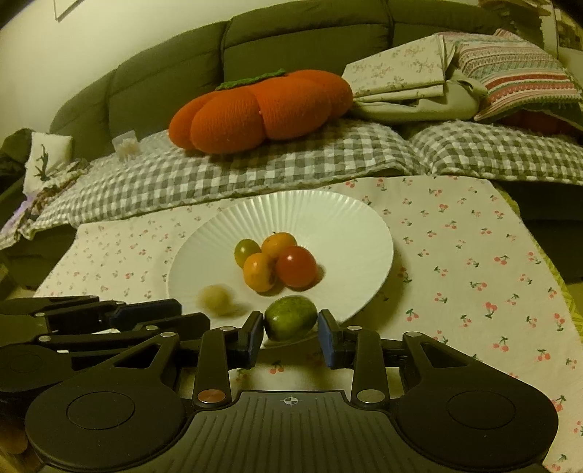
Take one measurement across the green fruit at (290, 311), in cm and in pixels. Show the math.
Physical span ≈ 2.4 cm
Edge pixels: (289, 296), (292, 340)
Span in the image = √((292 - 289)² + (340 - 296)²) = 44 px
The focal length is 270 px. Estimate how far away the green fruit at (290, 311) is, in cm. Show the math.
Distance = focal length · physical span / span in the image = 270 · 2.4 / 44 = 14.7 cm
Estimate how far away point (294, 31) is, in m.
0.673
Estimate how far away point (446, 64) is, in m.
0.408
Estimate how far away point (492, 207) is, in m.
0.270
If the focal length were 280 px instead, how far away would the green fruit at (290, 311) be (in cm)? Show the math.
Distance = focal length · physical span / span in the image = 280 · 2.4 / 44 = 15.3 cm
